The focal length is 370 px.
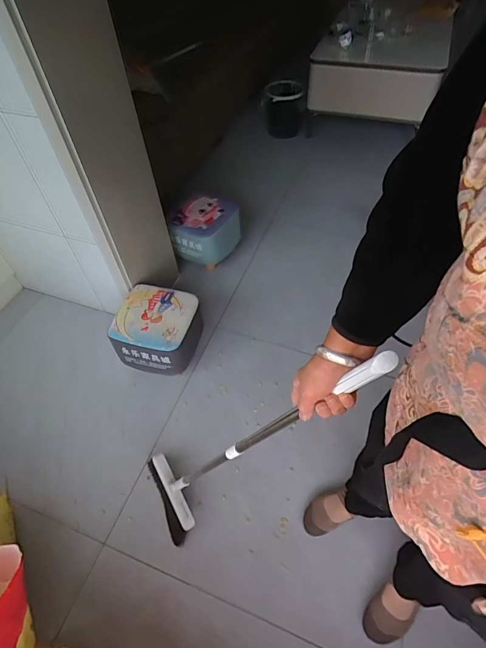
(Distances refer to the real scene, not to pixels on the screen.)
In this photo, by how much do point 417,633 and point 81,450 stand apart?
3.469 feet

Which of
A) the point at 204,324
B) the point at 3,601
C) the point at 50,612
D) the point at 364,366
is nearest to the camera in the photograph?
the point at 364,366

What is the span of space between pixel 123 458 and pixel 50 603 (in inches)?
15.48

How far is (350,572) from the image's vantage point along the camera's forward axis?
0.96m

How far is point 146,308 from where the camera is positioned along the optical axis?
125.6 centimetres

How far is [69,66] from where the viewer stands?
2.966 feet

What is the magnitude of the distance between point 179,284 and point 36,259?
57.1 centimetres

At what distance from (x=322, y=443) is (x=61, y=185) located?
3.473 ft

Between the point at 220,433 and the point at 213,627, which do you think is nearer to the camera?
the point at 213,627

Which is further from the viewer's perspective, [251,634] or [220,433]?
[220,433]

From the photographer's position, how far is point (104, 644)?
0.97m

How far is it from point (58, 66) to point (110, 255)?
0.50m

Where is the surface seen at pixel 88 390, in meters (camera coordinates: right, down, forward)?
(-0.549, 0.237, 1.337)

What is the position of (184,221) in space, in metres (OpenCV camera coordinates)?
(-0.244, -0.426, 1.560)

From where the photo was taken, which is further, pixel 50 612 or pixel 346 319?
pixel 50 612

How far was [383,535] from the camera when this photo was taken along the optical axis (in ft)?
3.14

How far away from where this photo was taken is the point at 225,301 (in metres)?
1.54

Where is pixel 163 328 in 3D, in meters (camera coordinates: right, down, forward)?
(-0.258, 0.015, 1.210)

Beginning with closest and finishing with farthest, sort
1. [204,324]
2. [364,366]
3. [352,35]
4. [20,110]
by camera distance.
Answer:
[364,366], [20,110], [204,324], [352,35]

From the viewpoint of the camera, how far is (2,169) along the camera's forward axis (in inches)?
42.62

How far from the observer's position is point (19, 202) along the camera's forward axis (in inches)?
45.63

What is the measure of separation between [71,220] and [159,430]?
715 mm

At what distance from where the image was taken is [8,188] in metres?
1.14
